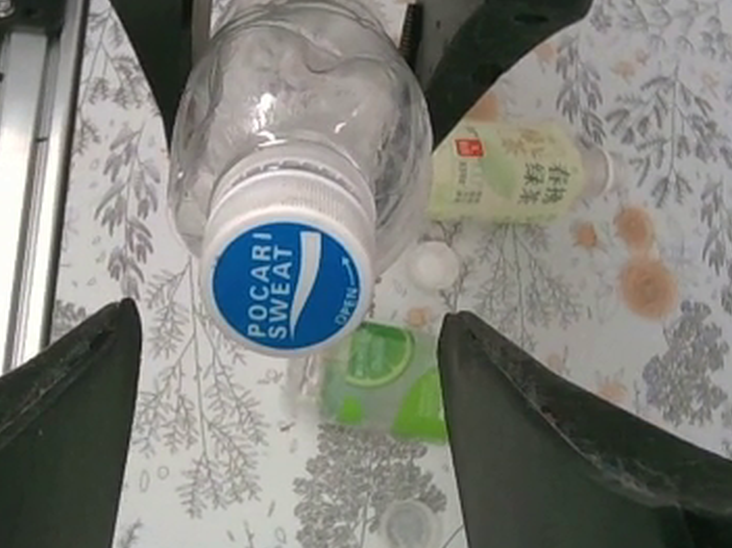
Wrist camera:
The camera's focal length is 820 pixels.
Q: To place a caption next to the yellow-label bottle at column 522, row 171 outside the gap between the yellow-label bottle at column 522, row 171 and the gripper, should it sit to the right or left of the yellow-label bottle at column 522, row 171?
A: Right
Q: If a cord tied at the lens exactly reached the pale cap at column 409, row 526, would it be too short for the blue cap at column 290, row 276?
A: No
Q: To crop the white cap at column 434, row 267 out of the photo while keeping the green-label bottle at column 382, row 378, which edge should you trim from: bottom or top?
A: Top
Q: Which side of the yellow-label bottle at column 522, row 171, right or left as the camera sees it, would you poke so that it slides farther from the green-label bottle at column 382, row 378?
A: Left
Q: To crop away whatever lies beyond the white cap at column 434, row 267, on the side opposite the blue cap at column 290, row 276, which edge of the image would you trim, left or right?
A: Right
